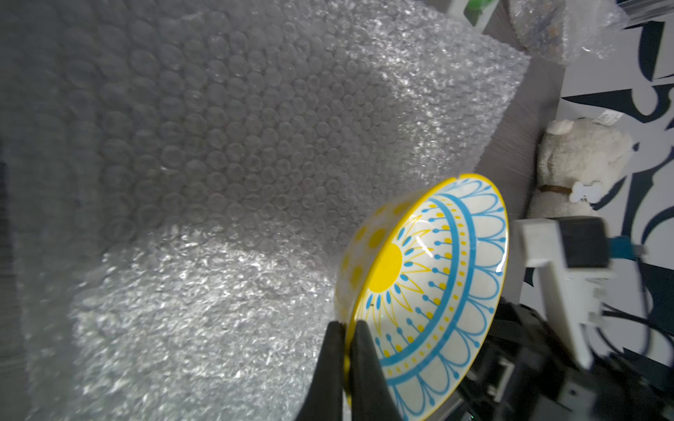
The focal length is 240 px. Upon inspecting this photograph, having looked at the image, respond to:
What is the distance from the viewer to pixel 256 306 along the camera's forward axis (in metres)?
0.151

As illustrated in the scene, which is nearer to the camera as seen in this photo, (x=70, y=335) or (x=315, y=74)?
(x=70, y=335)

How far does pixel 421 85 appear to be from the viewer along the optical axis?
18.5 cm

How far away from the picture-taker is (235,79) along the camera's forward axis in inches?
4.89

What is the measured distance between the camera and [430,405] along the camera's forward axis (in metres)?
0.122

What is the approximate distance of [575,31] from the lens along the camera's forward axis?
11.48 inches

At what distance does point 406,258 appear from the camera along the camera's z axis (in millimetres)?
159

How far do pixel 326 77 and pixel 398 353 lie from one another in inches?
6.59

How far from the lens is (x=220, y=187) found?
0.128 meters

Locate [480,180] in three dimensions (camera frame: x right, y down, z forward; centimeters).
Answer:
(6.9, -1.1, 11.7)

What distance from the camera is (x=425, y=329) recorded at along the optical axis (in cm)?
15.3

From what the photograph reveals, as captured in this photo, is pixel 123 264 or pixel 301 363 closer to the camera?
pixel 123 264

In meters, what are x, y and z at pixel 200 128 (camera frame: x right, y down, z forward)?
(-0.071, -0.036, 0.119)

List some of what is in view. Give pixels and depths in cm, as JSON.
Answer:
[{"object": "light blue-and-white bowl", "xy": [430, 284], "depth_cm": 16.1}]

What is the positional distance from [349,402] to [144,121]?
134mm

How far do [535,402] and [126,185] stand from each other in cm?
25.5

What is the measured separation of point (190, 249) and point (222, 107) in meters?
0.072

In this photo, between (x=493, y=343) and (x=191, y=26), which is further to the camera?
(x=493, y=343)
